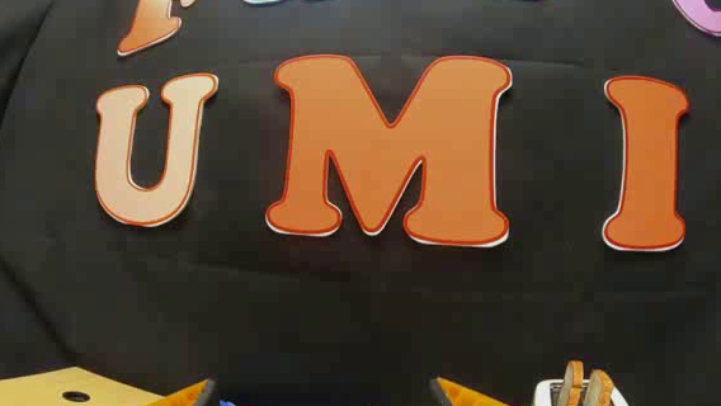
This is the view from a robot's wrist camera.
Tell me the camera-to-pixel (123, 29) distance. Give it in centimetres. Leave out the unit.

76.1

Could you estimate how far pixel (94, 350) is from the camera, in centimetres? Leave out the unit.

64.5

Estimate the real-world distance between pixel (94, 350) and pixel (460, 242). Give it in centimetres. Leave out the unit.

72.9

